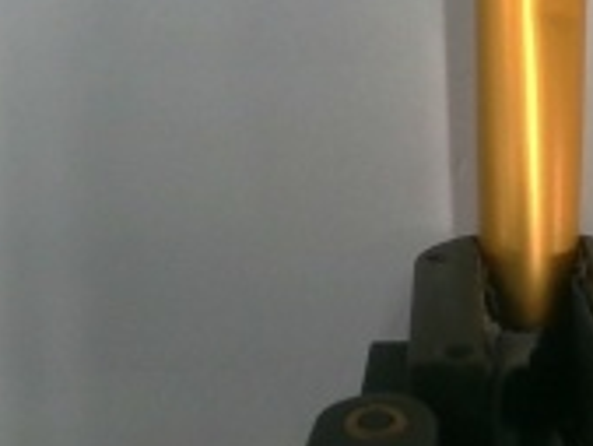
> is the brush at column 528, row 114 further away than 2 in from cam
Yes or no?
yes
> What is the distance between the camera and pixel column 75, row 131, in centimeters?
12.3
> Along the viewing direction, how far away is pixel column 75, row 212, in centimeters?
12.3
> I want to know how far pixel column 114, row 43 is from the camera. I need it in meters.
0.120
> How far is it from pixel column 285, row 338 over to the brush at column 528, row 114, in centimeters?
5.2
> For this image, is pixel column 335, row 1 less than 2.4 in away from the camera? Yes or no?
no
